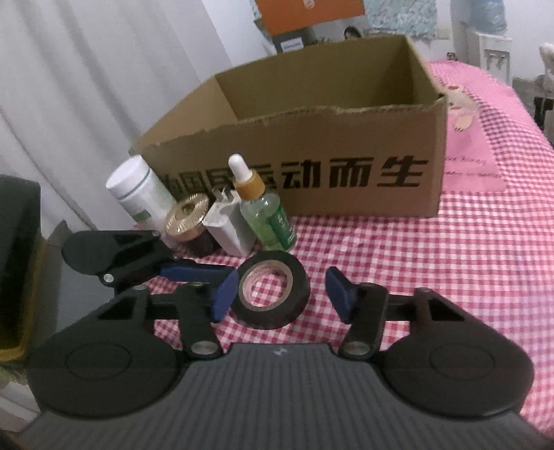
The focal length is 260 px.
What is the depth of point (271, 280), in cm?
20.6
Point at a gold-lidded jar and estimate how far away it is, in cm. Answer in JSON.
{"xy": [183, 221], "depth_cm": 23.7}
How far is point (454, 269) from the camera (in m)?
0.155
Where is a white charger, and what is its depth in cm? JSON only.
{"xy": [224, 221], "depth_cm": 20.9}
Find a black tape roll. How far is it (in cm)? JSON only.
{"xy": [274, 316], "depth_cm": 17.2}
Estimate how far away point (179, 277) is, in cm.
18.0
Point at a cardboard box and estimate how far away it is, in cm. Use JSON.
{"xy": [341, 125], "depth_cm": 15.3}
